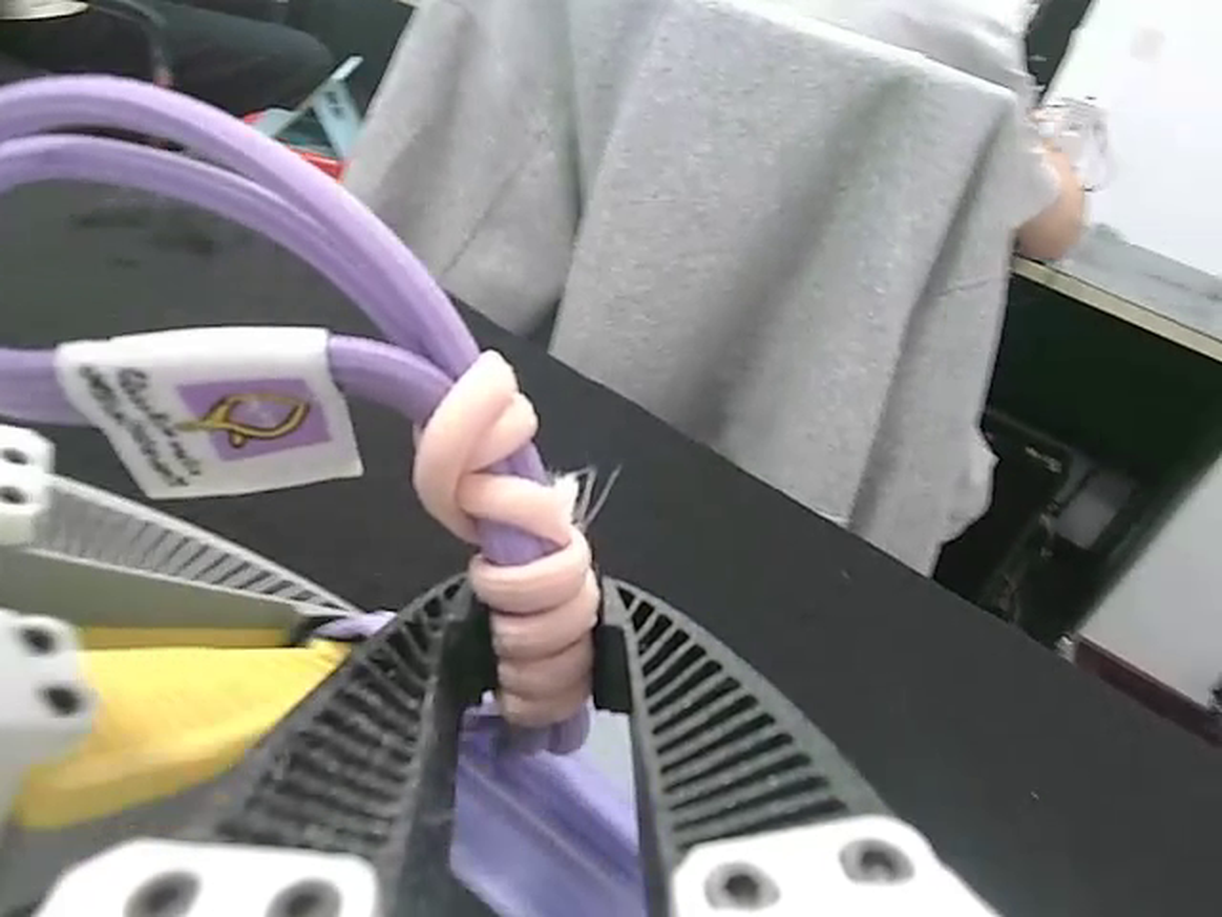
Question: How wide is the white tag at (210, 411), for grasping purposes? Reply in plain English.
Answer: The white tag at (210, 411) is approximately 30 mm in width.

Question: Depth reading at the white tag at (210, 411)? Reply in plain English.
Answer: The white tag at (210, 411) is at a depth of 112 mm.

